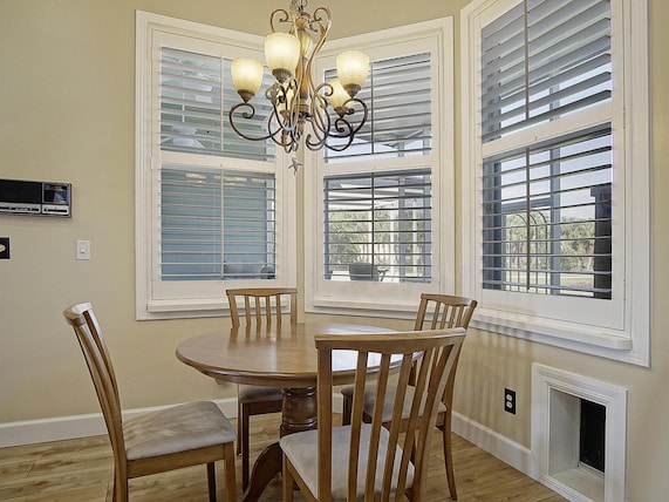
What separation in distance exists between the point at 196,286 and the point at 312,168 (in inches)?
47.7

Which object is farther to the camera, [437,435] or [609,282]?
[437,435]

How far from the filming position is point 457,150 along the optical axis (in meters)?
2.69

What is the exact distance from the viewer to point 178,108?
2.90 metres

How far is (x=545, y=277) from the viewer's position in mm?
2135

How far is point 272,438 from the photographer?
8.65ft

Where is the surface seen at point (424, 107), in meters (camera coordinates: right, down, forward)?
(0.61, -0.98, 2.85)

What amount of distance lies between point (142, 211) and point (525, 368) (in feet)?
8.20

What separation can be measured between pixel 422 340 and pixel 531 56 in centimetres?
184

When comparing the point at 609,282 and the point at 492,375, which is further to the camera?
the point at 492,375

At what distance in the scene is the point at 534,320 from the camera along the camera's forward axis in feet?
7.04

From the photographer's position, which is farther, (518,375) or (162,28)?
(162,28)

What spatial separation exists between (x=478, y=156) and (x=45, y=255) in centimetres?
270

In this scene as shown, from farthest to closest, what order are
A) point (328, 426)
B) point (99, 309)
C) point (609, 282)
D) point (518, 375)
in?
point (99, 309)
point (518, 375)
point (609, 282)
point (328, 426)

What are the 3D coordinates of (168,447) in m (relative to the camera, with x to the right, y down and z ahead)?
(-0.61, 0.72, 1.53)

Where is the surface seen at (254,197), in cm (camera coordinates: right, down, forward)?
(-59, -39, 310)

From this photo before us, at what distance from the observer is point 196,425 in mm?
1656

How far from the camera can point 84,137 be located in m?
2.63

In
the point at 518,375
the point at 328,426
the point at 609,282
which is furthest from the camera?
the point at 518,375

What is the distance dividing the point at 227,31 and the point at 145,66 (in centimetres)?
64

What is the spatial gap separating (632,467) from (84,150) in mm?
3293

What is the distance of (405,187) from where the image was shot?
9.55 feet

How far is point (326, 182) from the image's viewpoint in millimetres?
3156
